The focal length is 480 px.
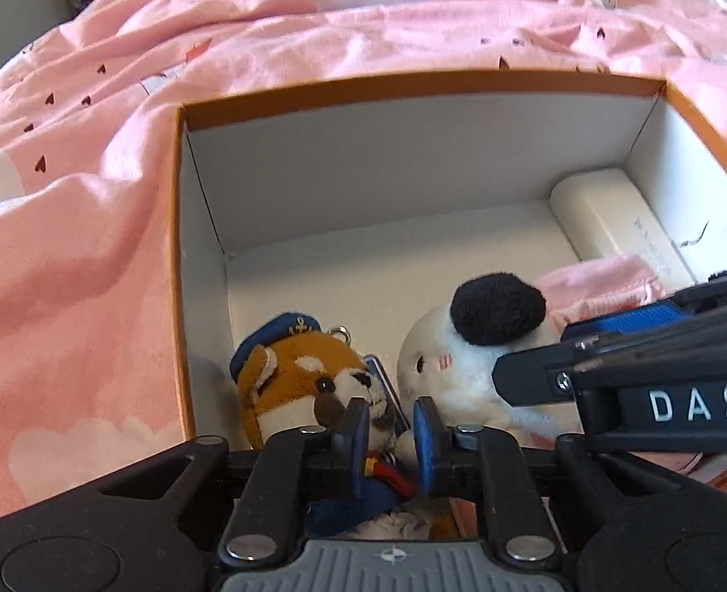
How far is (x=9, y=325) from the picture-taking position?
200mm

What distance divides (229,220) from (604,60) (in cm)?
40.2

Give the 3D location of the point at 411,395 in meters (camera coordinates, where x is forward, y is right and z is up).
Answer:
(0.187, 0.019, -0.040)

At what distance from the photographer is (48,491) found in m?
0.16

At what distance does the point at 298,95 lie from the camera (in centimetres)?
20.7

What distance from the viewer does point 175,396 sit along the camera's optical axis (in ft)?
0.75

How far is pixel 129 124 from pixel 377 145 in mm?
217

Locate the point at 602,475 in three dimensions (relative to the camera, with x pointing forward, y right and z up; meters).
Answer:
(0.078, 0.046, -0.035)

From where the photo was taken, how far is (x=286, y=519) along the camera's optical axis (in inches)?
2.71

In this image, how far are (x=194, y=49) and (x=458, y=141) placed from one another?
1.092ft

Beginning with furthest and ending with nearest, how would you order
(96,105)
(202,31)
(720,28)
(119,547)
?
(720,28) → (202,31) → (96,105) → (119,547)

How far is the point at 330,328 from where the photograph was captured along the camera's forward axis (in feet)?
0.85

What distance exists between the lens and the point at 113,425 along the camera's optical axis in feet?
0.71

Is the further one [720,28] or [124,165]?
[720,28]

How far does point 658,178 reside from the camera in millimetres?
274

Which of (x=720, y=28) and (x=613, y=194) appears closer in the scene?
(x=613, y=194)

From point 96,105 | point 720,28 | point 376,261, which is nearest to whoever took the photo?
point 376,261

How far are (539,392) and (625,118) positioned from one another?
234mm

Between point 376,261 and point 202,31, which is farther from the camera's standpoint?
point 202,31

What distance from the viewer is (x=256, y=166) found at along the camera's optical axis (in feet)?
0.78

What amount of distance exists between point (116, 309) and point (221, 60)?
233 millimetres

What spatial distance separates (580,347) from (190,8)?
0.54 metres

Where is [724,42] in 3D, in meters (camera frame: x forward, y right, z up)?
(0.508, 0.567, 0.407)
